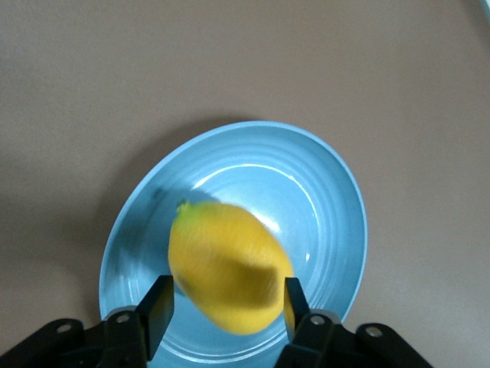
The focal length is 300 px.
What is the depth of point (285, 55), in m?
0.21
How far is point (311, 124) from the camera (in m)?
0.23
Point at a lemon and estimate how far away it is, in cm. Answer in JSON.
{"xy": [228, 264], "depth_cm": 14.9}
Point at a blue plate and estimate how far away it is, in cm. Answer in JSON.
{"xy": [272, 169], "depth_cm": 21.4}
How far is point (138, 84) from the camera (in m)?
0.17
